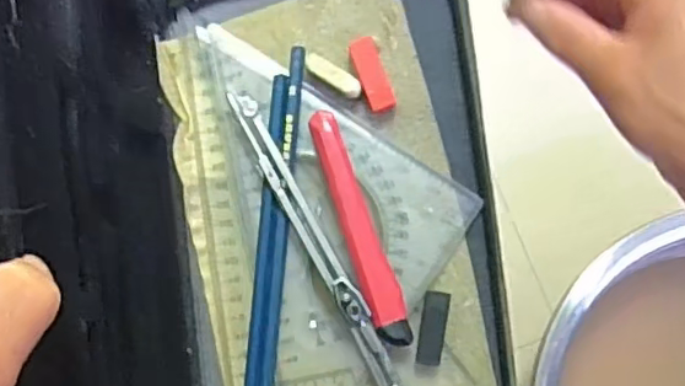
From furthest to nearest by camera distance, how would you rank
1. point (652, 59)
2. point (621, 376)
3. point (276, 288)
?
point (621, 376) > point (276, 288) > point (652, 59)

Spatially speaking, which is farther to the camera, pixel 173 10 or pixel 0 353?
pixel 173 10

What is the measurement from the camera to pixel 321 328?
0.37 meters

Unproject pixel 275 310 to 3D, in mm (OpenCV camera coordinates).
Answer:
(-34, 60, 361)

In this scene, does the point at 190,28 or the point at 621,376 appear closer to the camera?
the point at 190,28

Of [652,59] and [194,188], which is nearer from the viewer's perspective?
[652,59]

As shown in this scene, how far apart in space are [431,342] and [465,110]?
0.398ft

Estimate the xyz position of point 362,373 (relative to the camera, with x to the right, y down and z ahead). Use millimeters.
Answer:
(10, 92, 359)

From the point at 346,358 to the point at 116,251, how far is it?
0.13 meters

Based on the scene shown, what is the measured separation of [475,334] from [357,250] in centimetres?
7.6

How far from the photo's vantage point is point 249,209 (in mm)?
373

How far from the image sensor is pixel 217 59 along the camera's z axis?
0.39 metres

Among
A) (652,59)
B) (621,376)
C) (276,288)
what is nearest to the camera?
(652,59)

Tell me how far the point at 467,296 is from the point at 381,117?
0.340 feet

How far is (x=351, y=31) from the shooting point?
0.39 meters

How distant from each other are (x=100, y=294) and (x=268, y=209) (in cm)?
11.1

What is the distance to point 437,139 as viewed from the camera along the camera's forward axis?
14.92 inches

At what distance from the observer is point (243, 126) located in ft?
1.21

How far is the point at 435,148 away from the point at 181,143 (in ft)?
0.44

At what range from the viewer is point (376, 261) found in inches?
14.12

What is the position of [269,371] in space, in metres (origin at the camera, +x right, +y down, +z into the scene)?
(-0.037, 0.091, 0.356)

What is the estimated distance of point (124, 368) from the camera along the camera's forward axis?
0.29 m

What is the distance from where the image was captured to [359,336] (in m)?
0.35
